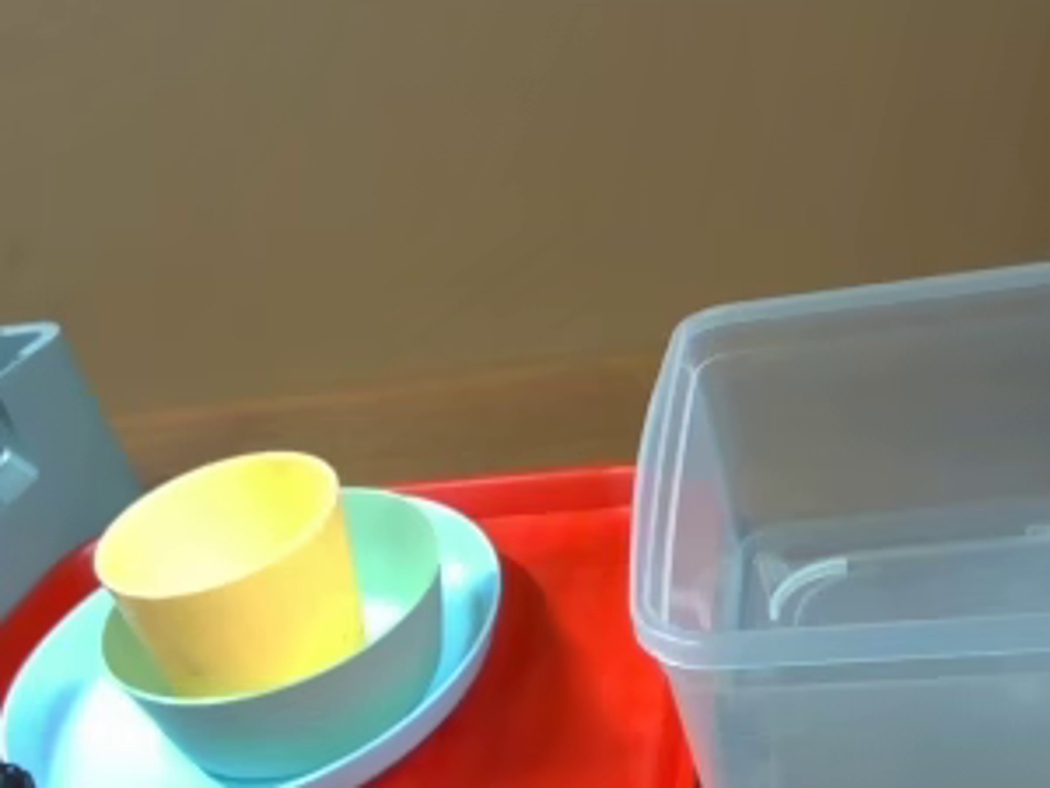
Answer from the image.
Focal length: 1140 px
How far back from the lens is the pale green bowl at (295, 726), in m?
I'd say 0.347m.
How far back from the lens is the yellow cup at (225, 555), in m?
I'd say 0.350m.
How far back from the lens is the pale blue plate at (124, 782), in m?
I'd say 0.376m.
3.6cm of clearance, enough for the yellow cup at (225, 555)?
no
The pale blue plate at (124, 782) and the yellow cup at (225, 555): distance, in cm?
approx 9.3cm
